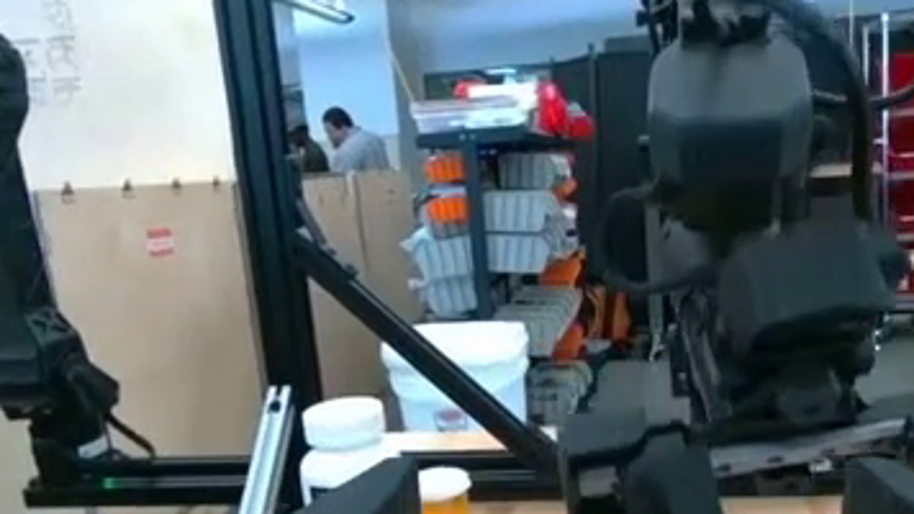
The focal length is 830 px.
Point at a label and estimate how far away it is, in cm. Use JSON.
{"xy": [163, 240], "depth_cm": 247.6}
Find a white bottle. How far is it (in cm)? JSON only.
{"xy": [345, 422], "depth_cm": 52.6}
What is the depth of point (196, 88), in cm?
266.3
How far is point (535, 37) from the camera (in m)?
4.617
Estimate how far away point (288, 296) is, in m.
0.682
